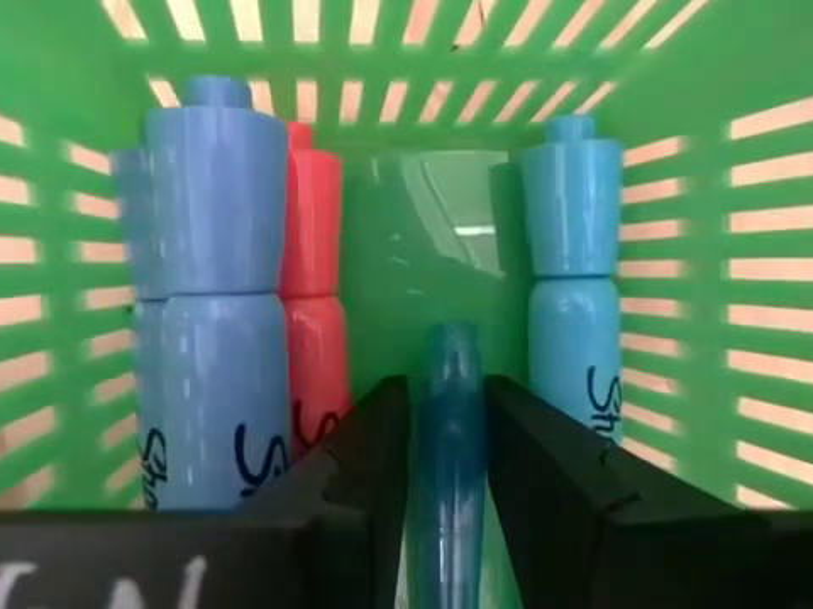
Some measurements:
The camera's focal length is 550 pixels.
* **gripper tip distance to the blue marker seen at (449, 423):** 1.2 centimetres
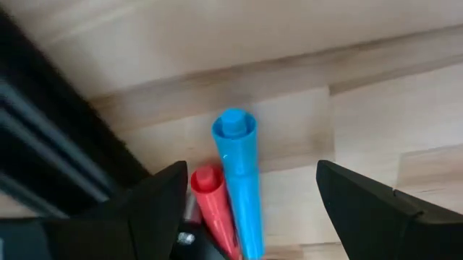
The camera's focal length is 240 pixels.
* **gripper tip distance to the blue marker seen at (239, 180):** 0.8 centimetres
